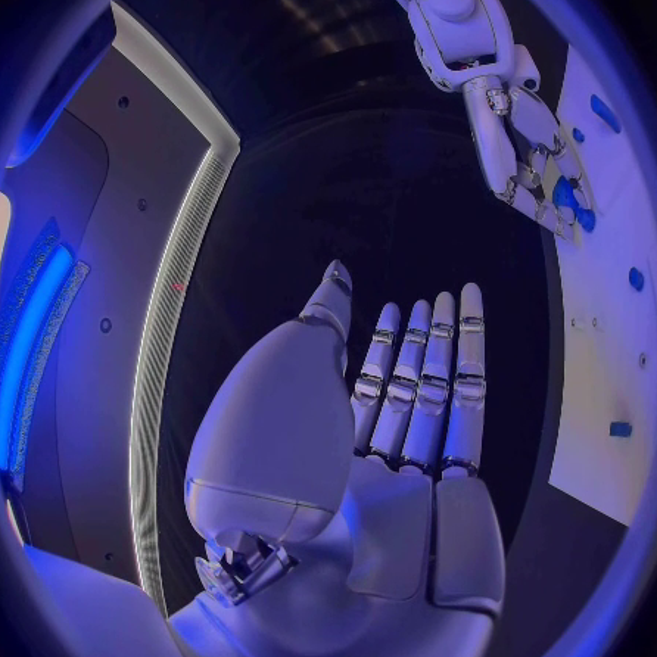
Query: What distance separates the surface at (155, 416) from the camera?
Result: The camera is 84.8 cm from the surface at (155, 416).
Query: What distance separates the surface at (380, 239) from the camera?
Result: The camera is 57.3 cm from the surface at (380, 239).
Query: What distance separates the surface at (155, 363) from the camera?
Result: The camera is 88.5 cm from the surface at (155, 363).
